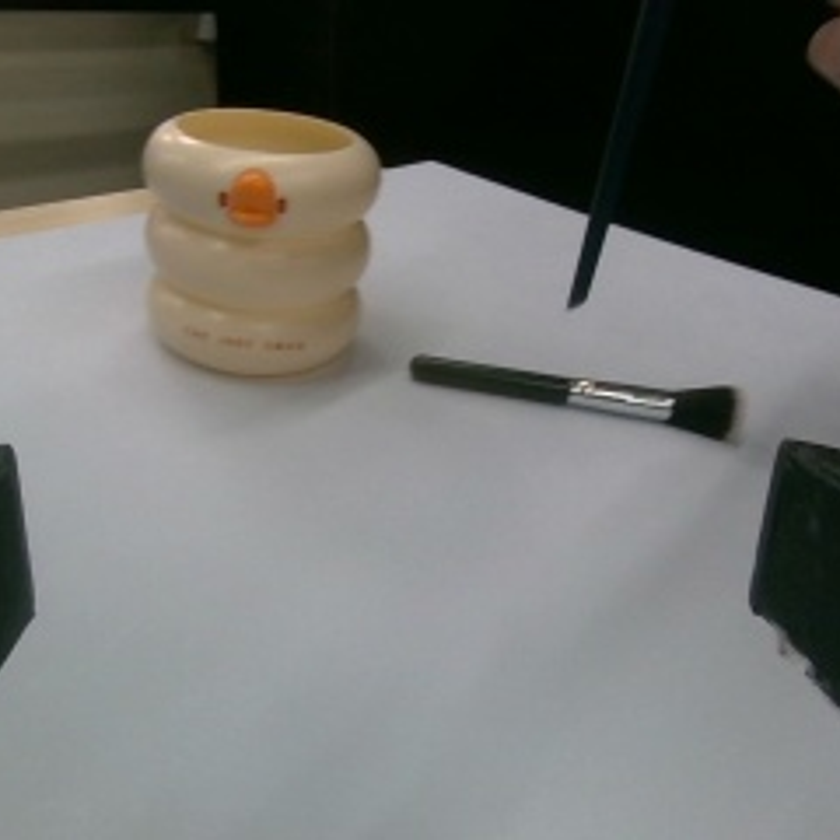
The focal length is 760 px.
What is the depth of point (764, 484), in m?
0.314
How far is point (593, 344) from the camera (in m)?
0.411
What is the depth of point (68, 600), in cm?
22.7
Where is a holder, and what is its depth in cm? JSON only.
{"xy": [264, 239], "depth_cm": 30.7}
